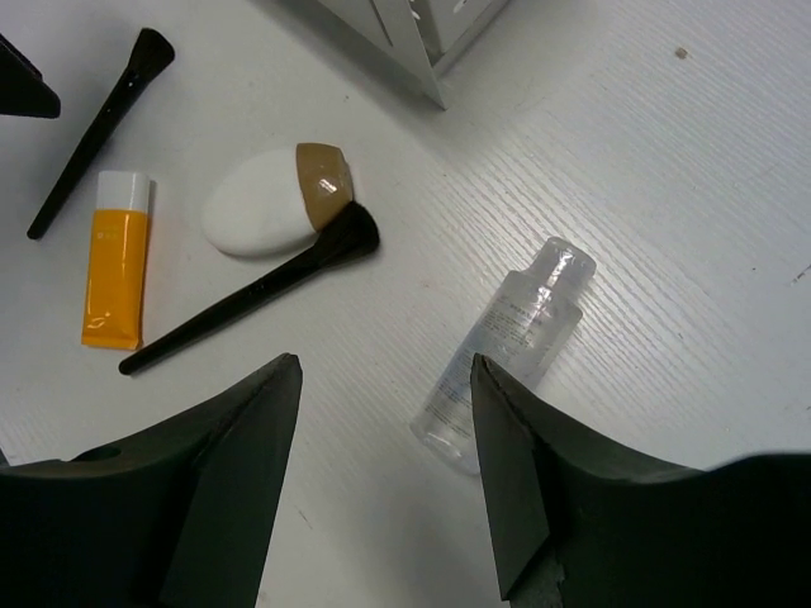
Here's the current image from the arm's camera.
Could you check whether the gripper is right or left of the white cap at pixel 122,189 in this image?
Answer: right
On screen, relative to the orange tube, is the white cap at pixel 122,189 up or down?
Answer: up
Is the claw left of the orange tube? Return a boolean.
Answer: false
